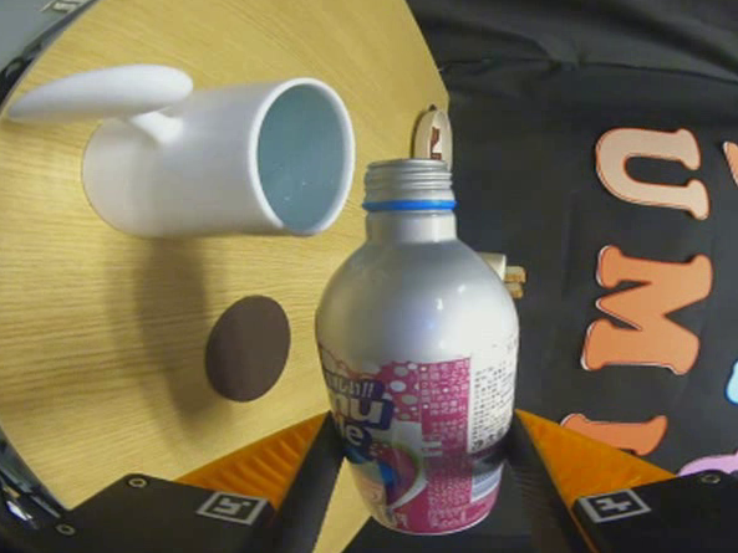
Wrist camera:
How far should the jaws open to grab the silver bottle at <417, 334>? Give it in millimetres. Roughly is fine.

62 mm

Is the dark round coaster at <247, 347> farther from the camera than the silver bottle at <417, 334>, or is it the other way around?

the dark round coaster

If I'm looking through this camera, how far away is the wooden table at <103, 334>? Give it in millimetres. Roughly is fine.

143 mm

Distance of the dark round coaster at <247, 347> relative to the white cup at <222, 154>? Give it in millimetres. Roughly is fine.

191 mm

